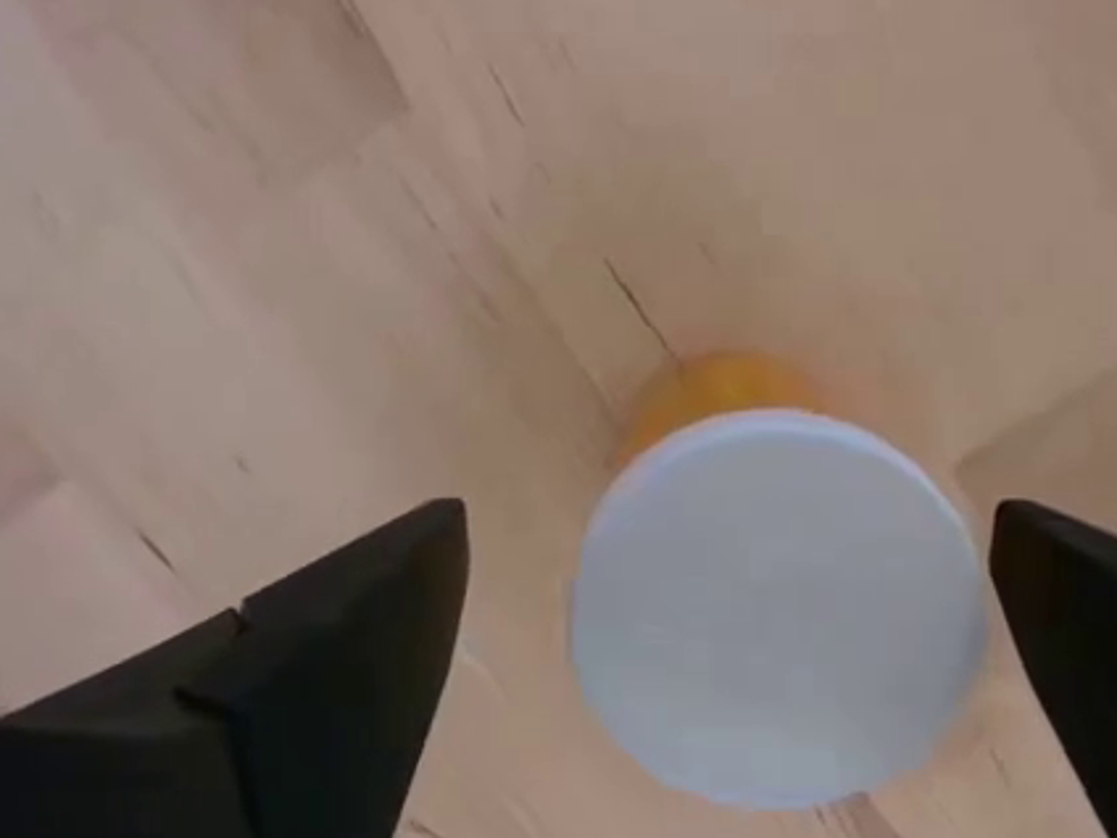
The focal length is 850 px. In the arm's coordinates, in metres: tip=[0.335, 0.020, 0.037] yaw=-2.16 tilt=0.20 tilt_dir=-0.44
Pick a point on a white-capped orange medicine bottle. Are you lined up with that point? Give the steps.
White-capped orange medicine bottle: at (778, 596)
Going straight down, the gripper lands at: (743, 530)
Offset right in the image ≈ 0.002 m
Offset up in the image ≈ 0.000 m
Image right, in the arm's axes = (cos(yaw), sin(yaw)) = (cos(-2.16), sin(-2.16)) = (-0.556, -0.831)
Image up, in the arm's axes = (-sin(yaw), cos(yaw)) = (0.831, -0.556)
Move = offset right * image right + offset up * image up = 0.002 * (-0.556, -0.831) + 0.000 * (0.831, -0.556) = (-0.001, -0.002) m
Goal = tip + move = (0.335, 0.020) + (-0.001, -0.002) = (0.334, 0.018) m
Distance to move = sqrt((-0.001)^2 + (-0.002)^2) = 0.002 m
Lined up (within 0.02 m)? 0.002 < 0.02, so yes
